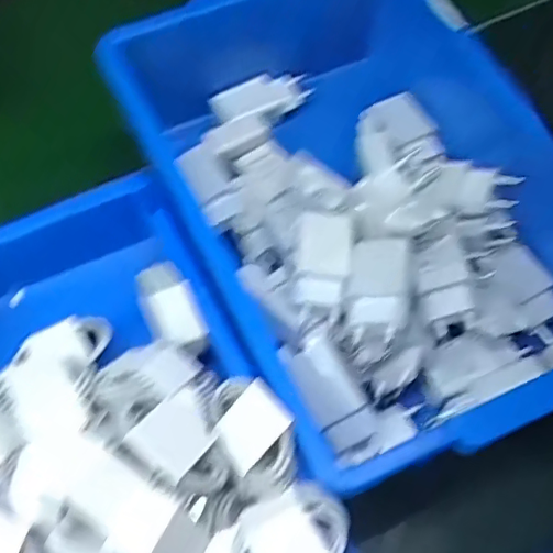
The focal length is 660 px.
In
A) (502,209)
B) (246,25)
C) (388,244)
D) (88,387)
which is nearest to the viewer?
(88,387)

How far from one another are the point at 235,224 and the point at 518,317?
20.2cm

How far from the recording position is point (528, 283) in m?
0.465

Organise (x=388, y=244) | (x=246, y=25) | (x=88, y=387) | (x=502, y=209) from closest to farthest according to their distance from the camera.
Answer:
1. (x=88, y=387)
2. (x=388, y=244)
3. (x=502, y=209)
4. (x=246, y=25)

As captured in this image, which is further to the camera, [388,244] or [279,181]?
[279,181]

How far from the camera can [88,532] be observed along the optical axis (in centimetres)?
31.7

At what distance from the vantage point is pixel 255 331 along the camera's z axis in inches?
16.30

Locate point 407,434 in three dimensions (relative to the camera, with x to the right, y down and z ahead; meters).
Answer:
(0.083, 0.101, 0.412)

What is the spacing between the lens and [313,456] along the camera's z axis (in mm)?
339

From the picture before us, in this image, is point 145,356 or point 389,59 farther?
point 389,59

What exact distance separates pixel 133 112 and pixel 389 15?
201 millimetres

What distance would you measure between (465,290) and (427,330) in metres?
0.035

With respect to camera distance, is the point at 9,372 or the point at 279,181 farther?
the point at 279,181

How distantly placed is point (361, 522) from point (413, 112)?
313mm

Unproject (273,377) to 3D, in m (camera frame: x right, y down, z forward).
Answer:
(-0.002, 0.063, 0.403)

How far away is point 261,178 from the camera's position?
509mm

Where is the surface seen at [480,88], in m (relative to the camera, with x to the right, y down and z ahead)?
(0.144, -0.130, 0.491)

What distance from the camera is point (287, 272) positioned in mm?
436

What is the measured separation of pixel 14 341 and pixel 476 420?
0.328 meters

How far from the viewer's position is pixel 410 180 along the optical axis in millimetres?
480

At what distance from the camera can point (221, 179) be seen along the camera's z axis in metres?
0.495

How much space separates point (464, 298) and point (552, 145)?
0.111 m

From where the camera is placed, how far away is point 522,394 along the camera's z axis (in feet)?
1.164
